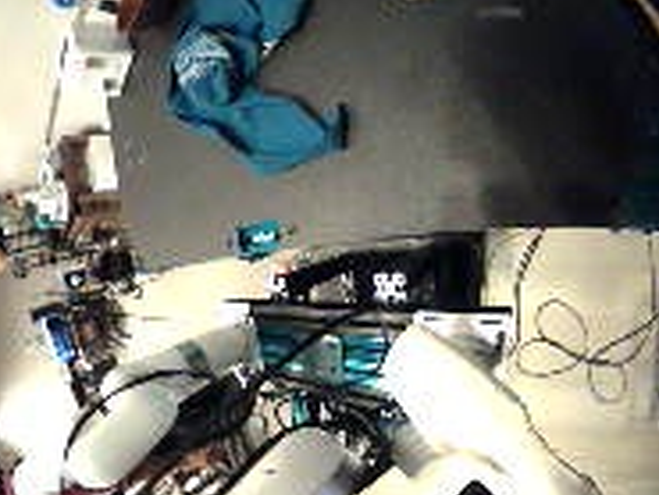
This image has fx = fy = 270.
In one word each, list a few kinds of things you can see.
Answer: Cloth, table, cables
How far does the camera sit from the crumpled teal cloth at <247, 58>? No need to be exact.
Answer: About 349mm.
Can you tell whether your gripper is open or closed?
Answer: No, the gripper's jaws can't be clearly made out in this view, so I can't tell.
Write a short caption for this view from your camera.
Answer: A crumpled teal garment lies on a dark tabletop, with white robotic equipment and cables nearby.
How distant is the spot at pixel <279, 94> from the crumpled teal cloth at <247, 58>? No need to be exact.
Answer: About 81mm.
